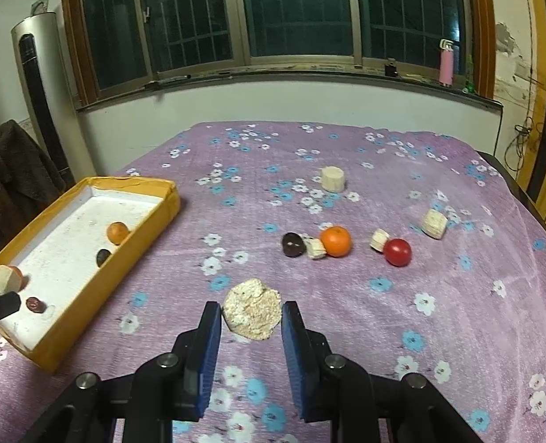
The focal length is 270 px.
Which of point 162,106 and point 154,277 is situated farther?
point 162,106

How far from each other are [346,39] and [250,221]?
49.27 inches

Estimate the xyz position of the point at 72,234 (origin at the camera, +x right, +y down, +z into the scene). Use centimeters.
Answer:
(-31.6, 1.4, 34.7)

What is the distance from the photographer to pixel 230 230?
34.0 cm

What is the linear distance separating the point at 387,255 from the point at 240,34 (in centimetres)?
143.5

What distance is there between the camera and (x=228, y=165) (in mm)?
508

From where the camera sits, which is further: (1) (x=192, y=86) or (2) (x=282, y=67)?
(1) (x=192, y=86)

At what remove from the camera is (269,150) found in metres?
0.554

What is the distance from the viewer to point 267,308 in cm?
11.8

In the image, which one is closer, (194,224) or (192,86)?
(194,224)

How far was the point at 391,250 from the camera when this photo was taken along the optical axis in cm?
26.8

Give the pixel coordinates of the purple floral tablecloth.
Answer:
[450, 326]

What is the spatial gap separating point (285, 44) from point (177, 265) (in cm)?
137.9

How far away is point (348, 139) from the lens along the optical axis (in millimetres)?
593

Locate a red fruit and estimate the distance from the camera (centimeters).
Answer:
(397, 251), 26.5 centimeters

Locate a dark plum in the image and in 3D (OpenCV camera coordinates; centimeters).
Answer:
[292, 244], at (2.1, 2.5, 28.9)

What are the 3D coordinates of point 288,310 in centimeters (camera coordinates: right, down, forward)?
(0.7, 3.8, 11.1)

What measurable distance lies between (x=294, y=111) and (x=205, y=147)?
0.854 m

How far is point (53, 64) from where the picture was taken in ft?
3.757

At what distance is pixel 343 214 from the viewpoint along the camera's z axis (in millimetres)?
353
